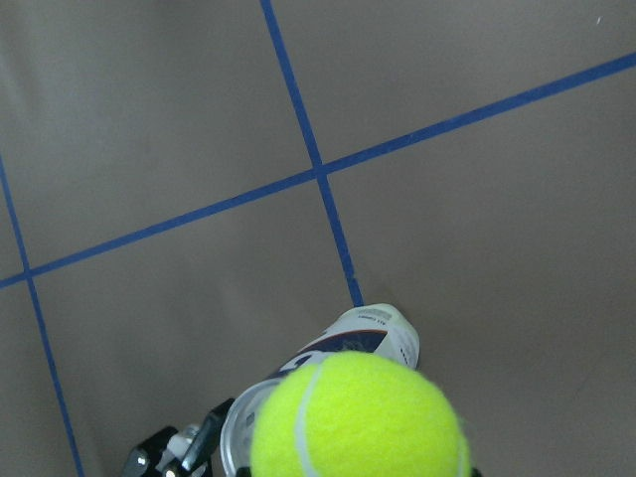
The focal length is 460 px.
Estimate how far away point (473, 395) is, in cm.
39.0
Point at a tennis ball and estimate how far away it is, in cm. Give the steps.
Position in the image: (356, 414)
Edges: (259, 413), (454, 413)
Apparent size = 454 - 259 = 195 px
Actual size ≈ 6.1 cm
Depth = focal length × actual size / apparent size = 460 × 6.1 / 195 = 14.4 cm
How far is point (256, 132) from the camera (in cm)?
44.6
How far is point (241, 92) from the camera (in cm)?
45.0
